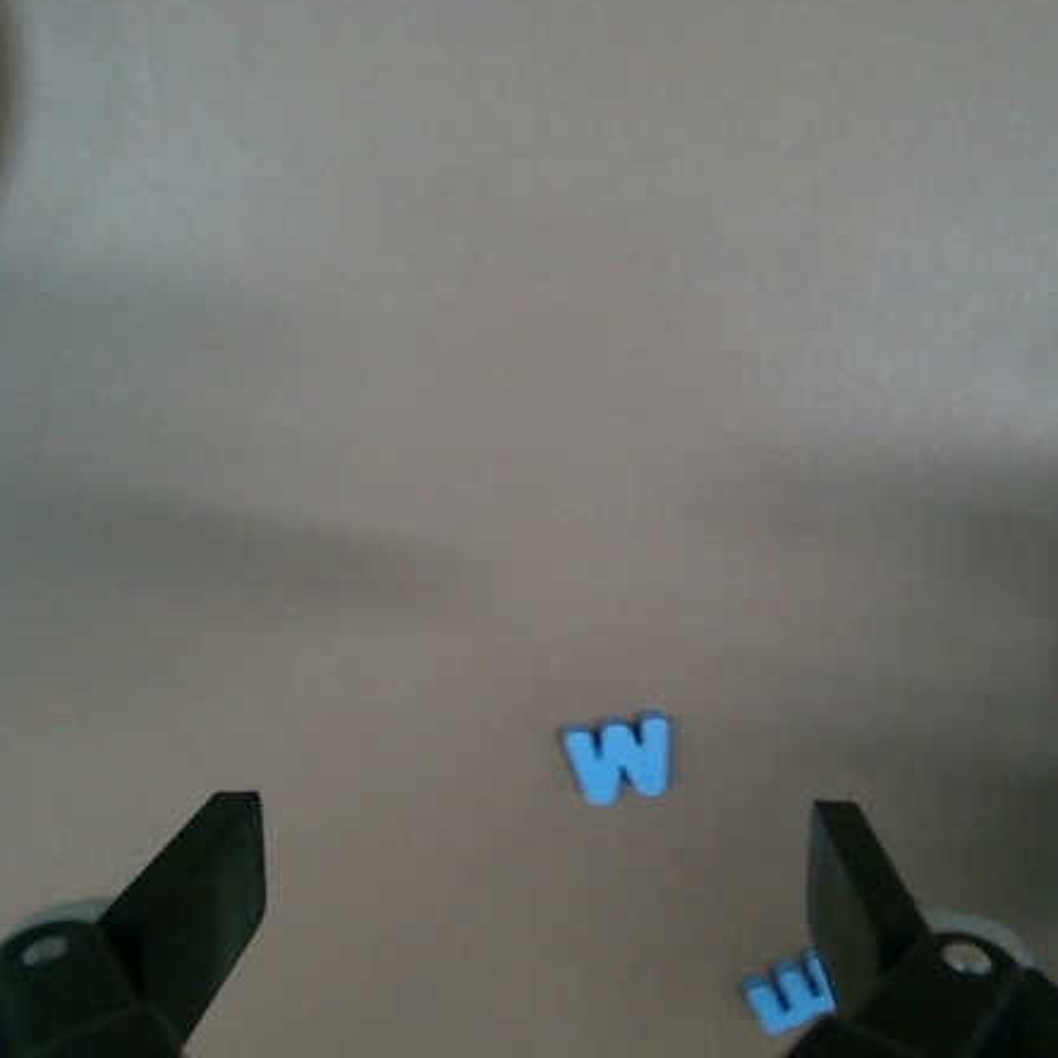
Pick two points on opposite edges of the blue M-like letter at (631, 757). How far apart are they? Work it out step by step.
Actual span ~ 3.7 cm
Opposite edges: (572, 768), (669, 751)
Span in the image = sqrt((669 - 572)**2 + (768 - 751)**2) = 98 px
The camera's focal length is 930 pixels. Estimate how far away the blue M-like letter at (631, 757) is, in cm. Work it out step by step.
Depth = focal length * actual span / span in the image = 930 * 3.7 / 98 = 35.1 cm
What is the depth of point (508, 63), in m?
0.31
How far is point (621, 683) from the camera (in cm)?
35.6
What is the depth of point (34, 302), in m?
0.32
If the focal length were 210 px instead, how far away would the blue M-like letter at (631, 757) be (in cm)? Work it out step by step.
Depth = focal length * actual span / span in the image = 210 * 3.7 / 98 = 7.9 cm
